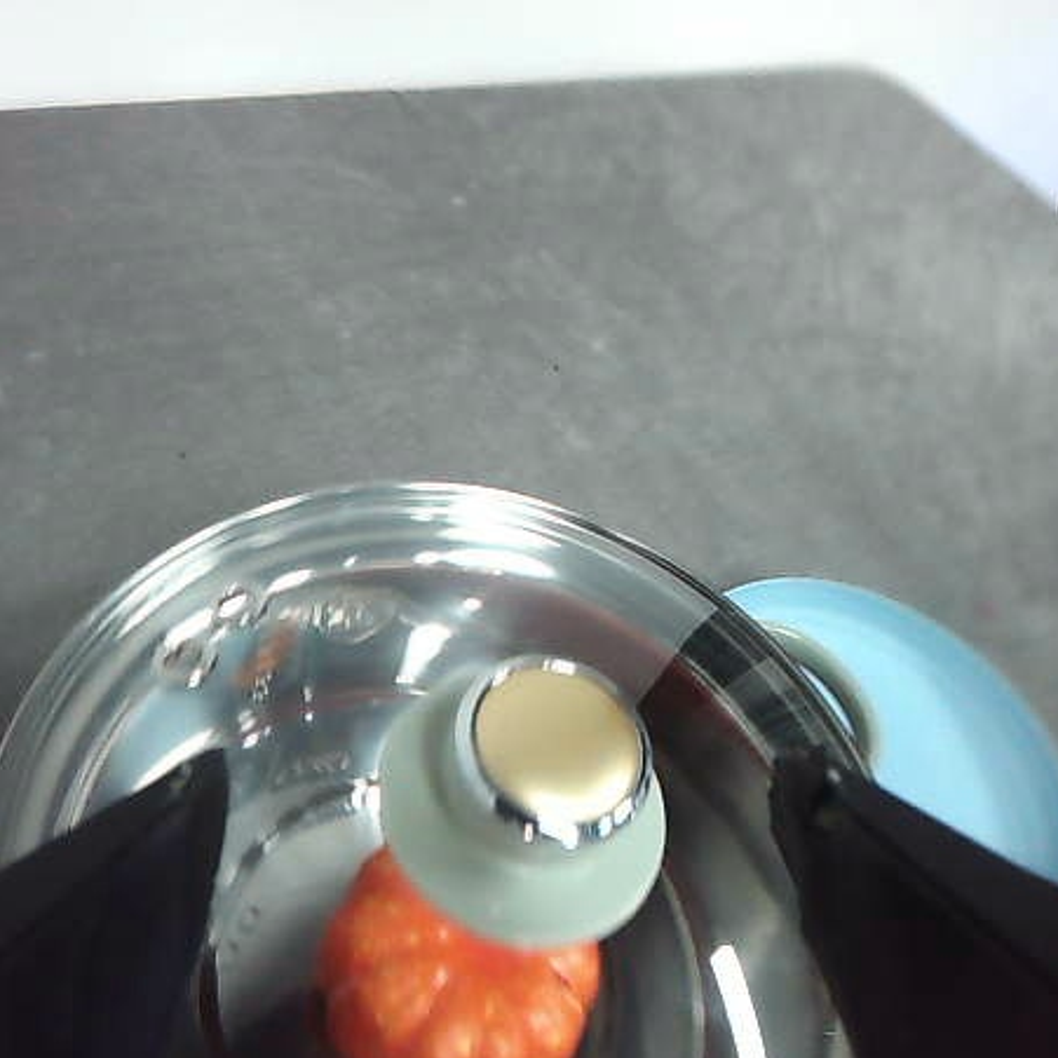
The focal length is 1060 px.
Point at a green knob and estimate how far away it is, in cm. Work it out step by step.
Location: (545, 784)
Opposite edges: (500, 665), (542, 946)
Apparent size = sqrt((542 - 500)^2 + (946 - 665)^2) = 284 px
True size ≈ 6.2 cm
Depth = focal length * true size / apparent size = 1060 * 6.2 / 284 = 23.1 cm
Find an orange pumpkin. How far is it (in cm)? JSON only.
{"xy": [451, 1023], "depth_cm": 26.2}
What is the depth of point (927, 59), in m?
1.066
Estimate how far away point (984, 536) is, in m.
0.632
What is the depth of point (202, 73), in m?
0.687
